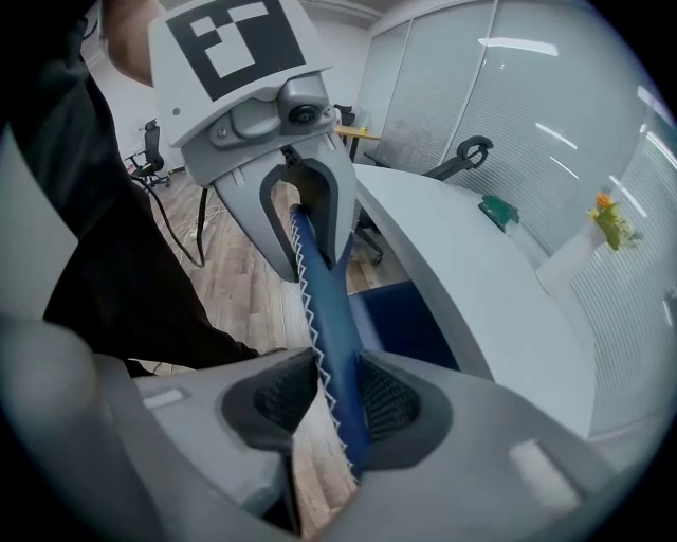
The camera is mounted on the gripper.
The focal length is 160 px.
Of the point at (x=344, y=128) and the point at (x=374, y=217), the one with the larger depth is the point at (x=344, y=128).
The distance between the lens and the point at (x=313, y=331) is 4.1 inches.
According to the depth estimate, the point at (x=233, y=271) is 38.6 inches from the camera.
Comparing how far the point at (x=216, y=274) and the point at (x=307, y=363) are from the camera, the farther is the point at (x=216, y=274).
